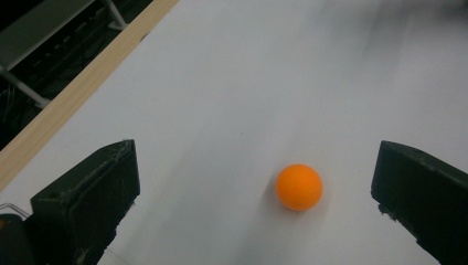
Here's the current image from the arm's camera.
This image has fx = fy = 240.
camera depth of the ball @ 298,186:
19.8 centimeters.
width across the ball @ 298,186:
4.0 centimeters.
